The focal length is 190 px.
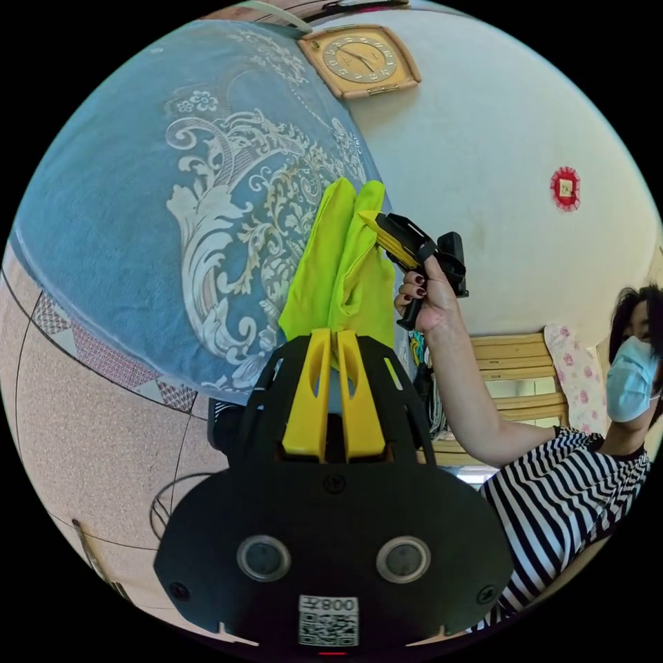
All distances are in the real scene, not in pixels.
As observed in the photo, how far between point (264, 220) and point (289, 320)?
0.346 ft

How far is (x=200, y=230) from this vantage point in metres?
0.111

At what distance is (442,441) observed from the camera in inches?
55.14

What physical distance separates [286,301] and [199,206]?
0.120m

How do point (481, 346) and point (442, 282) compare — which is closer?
point (442, 282)

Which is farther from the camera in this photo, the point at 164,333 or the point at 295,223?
the point at 295,223

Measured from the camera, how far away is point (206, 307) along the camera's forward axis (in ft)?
0.391

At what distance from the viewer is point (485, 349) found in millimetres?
1521

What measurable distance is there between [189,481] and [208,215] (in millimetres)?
804

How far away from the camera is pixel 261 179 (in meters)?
0.158

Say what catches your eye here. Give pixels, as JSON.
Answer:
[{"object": "blue patterned bedspread", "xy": [138, 207]}]

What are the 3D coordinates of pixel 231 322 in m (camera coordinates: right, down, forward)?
(-0.080, -0.012, 0.139)

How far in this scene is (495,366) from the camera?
1.393 metres

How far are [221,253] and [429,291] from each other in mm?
267

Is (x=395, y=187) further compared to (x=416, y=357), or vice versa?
(x=416, y=357)

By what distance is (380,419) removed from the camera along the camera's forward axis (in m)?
0.071

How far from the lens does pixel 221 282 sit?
0.129 meters

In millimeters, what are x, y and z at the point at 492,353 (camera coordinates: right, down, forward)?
(1474, 156, 1461)
